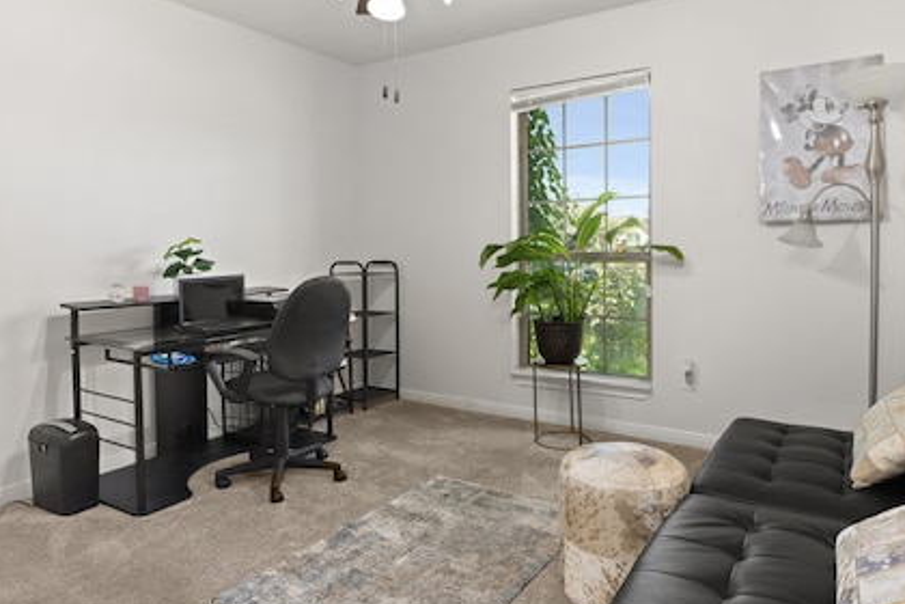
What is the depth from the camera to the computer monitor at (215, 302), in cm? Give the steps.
Opposite edges: (177, 295), (244, 295)
Physical size parallel to the image plane ≈ 37.2 cm
Size in pixels = 244 − 177 = 67 px
Focal length ≈ 650 px
Distance from the camera = focal length × physical size ÷ size in pixels = 650 × 37.2 ÷ 67 = 360.9 cm
